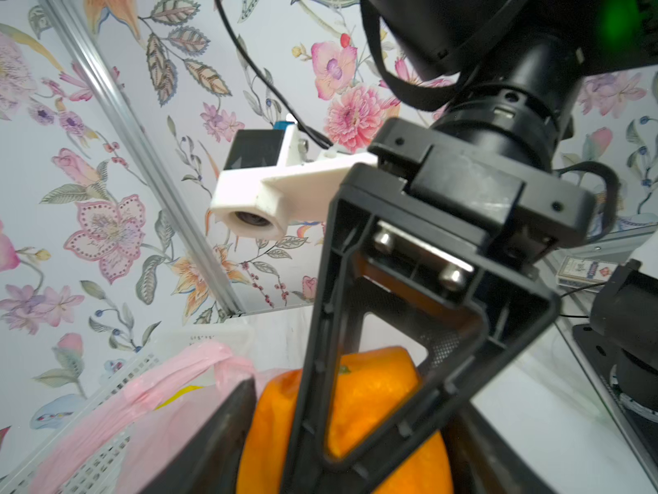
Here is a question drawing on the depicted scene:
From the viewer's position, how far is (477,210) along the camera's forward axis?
69mm

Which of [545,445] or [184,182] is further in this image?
[184,182]

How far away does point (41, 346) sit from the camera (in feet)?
1.561

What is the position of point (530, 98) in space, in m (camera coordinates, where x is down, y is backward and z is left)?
(-0.049, -0.092, -0.071)

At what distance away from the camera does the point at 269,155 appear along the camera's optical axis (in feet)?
0.391

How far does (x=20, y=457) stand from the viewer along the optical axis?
435 mm

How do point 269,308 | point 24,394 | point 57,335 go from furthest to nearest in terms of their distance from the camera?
point 269,308 → point 57,335 → point 24,394

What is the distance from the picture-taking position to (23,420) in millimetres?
445

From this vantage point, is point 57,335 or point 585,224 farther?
point 57,335

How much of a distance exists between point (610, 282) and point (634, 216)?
0.379 meters

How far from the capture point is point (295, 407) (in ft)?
0.250

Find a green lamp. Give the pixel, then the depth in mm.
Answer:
[617, 22], 95 mm

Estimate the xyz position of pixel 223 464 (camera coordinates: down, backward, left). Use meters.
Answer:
(0.054, -0.077, 0.028)

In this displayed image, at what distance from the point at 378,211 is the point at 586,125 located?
1.929 ft

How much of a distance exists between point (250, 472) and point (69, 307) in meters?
0.612

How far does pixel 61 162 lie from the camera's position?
1.760 ft

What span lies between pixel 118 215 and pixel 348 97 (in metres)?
0.527

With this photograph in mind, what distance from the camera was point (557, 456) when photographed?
0.907ft
